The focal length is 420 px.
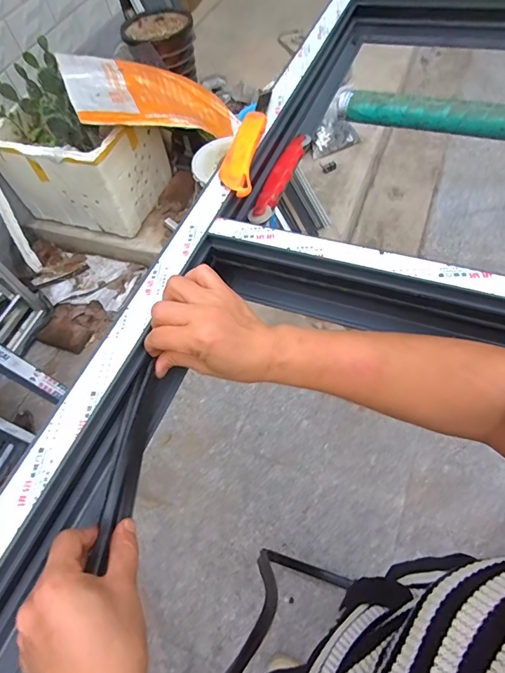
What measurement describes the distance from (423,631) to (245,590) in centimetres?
113.3

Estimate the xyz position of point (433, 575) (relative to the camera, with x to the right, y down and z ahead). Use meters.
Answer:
(0.191, 0.253, 0.442)

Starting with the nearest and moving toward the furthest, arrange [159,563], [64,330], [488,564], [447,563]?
[488,564] → [447,563] → [159,563] → [64,330]

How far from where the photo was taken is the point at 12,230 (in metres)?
1.844

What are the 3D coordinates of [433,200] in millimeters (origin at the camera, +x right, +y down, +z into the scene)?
(863, -649, 1990)

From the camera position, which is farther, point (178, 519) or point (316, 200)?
point (316, 200)

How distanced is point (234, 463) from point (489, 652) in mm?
1261

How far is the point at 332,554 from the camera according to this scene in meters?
1.259

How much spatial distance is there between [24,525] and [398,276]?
0.382 metres

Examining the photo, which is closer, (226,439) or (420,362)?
(420,362)

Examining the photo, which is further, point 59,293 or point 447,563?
point 59,293

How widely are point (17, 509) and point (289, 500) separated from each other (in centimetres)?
116.7

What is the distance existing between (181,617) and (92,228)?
61.90 inches

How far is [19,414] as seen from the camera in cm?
163.3

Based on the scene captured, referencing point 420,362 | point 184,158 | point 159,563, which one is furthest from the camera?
point 184,158

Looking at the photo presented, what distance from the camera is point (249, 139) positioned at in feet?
1.698

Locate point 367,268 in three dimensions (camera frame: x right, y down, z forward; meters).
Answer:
(0.113, -0.066, 0.408)

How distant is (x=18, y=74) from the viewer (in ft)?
5.617

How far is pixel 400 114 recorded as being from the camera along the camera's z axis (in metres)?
0.695

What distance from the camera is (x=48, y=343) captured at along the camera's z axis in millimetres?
1728

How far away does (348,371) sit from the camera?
0.376 metres

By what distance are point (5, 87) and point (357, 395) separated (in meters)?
2.009

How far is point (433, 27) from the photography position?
76.0 centimetres
